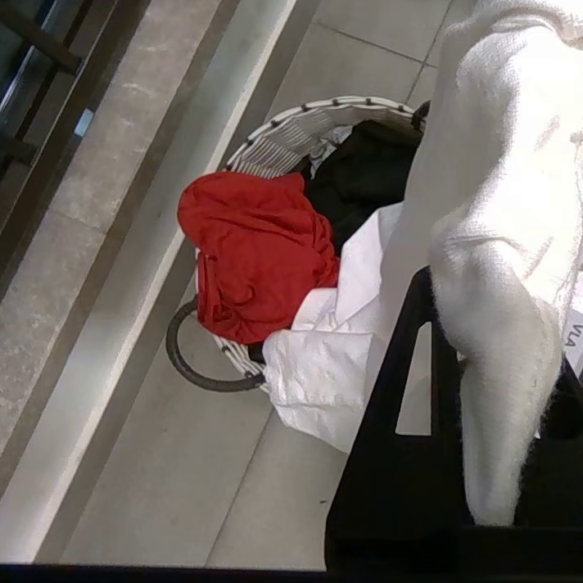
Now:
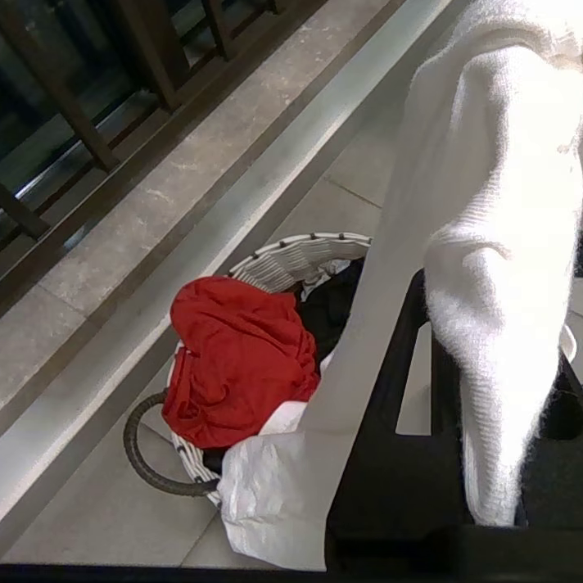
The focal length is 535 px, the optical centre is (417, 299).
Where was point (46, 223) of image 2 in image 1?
[32, 145]
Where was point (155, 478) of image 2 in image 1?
[207, 382]
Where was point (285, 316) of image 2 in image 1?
[292, 204]
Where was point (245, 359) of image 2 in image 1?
[262, 257]
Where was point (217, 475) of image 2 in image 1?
[263, 366]
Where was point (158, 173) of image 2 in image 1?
[129, 62]
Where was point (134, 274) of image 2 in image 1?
[138, 181]
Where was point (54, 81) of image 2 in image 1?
out of view
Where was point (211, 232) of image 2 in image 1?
[206, 115]
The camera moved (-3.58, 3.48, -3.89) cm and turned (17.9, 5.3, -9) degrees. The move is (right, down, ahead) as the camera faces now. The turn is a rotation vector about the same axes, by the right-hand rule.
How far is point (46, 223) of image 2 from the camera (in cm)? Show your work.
In image 1: (32, 145)
Lens distortion: small
With the camera's turn undone = (32, 145) rotated by (-17.9, -5.3, 9) degrees = (-6, 249)
Disparity in x = -6 - 46 = -52 px
Pixels from centre = -6 - 417 = -423 px
Depth = (focal length * move right - pixels from centre * move ahead) / disparity = (535 * (-3.58) - (-423) * (-3.89)) / (-52) = (-1915.3 - 1645.47) / (-52) = -3560.77 / (-52) = 68.5 cm
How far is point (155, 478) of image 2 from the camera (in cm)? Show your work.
In image 1: (207, 382)
Lens distortion: small
With the camera's turn undone = (207, 382) rotated by (-17.9, -5.3, 9) degrees = (97, 531)
Disparity in x = 97 - 155 = -58 px
Pixels from centre = 97 - 417 = -320 px
Depth = (focal length * move right - pixels from centre * move ahead) / disparity = (535 * (-3.58) - (-320) * (-3.89)) / (-58) = (-1915.3 - 1244.8) / (-58) = -3160.1 / (-58) = 54.5 cm
